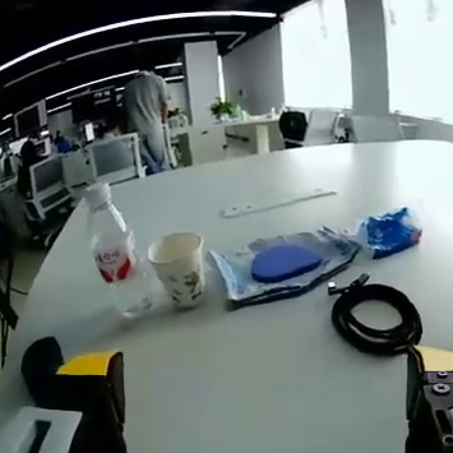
estimated depth of the paper cup at [184, 289]: 12.6in.
the paper cup at [184, 289] longest visible dimension: 3.8in.
measured distance the paper cup at [184, 289] to the bottle at [121, 269]: 3.2in.
